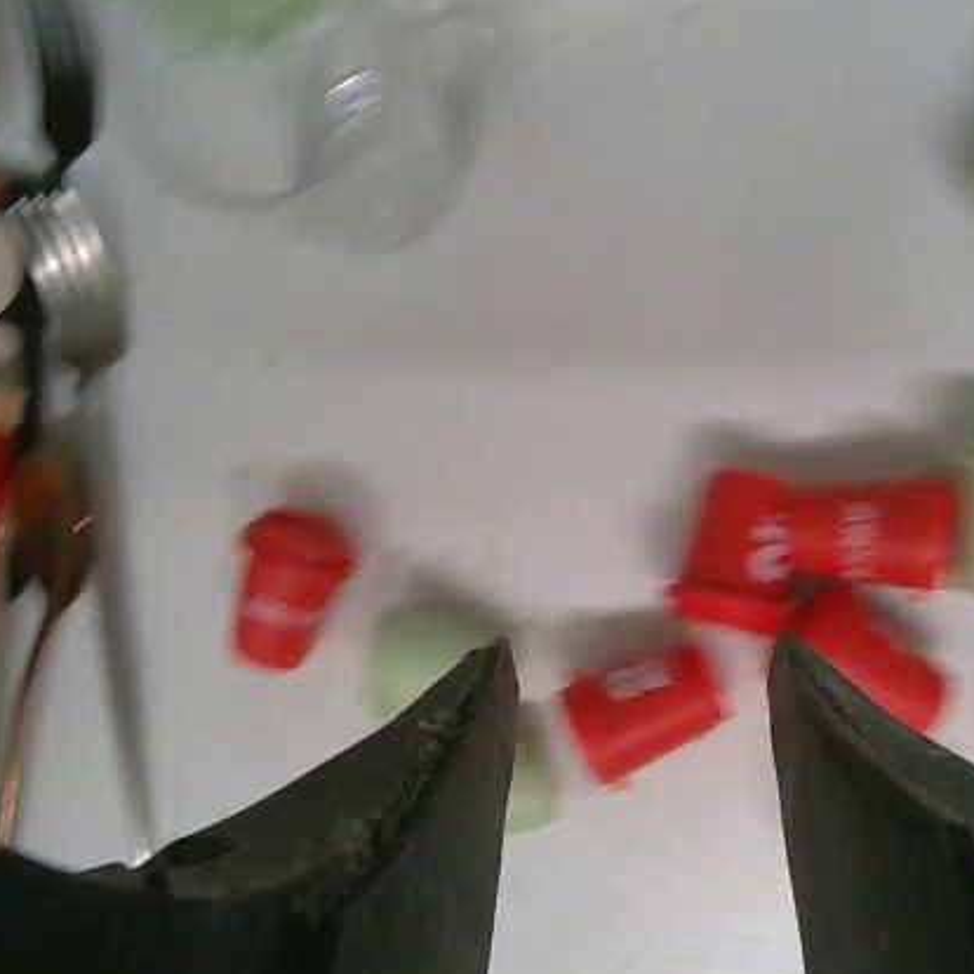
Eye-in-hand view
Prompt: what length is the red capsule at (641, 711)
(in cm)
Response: About 4.2 cm.

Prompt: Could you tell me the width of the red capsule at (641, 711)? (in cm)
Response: roughly 2.8 cm

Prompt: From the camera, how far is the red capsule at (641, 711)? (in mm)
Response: 255 mm from the camera.

